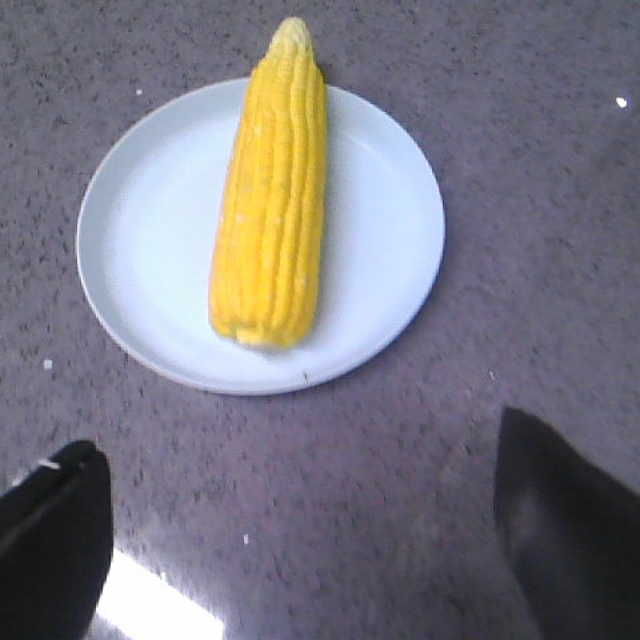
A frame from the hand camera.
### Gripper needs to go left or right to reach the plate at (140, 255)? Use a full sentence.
For alignment with the plate at (140, 255), the direction of travel is left.

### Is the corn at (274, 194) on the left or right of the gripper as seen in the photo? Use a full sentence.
In this image, the corn at (274, 194) sits on the gripper's left.

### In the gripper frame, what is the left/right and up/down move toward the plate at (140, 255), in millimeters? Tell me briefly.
You'd move 86mm left and 26mm down.

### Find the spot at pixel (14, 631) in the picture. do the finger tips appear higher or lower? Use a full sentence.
The finger tips are higher in the picture.

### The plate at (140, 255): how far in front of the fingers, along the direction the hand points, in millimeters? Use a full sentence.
The gripper's remaining advance to be level with the plate at (140, 255) is 234mm.

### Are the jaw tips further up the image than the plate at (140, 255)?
No.

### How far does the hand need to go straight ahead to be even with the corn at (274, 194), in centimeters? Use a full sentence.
The remaining forward travel before the fingers are even with the corn at (274, 194) is 20.4cm.

